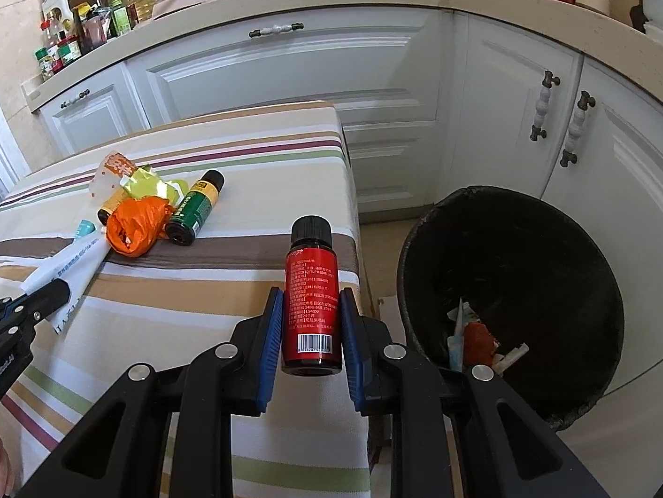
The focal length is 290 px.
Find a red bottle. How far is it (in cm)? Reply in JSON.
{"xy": [311, 298], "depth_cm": 10.9}
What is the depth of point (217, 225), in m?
0.21
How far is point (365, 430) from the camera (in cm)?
10.3
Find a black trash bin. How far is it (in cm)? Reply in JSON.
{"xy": [513, 261], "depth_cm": 32.3}
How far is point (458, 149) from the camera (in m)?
0.67
